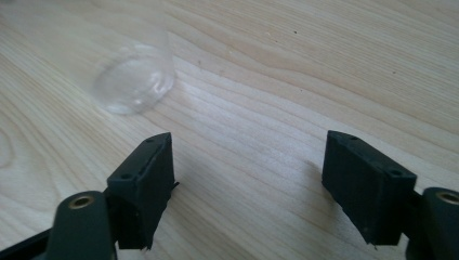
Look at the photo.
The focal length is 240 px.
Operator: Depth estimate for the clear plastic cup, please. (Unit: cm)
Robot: approximately 15.0 cm
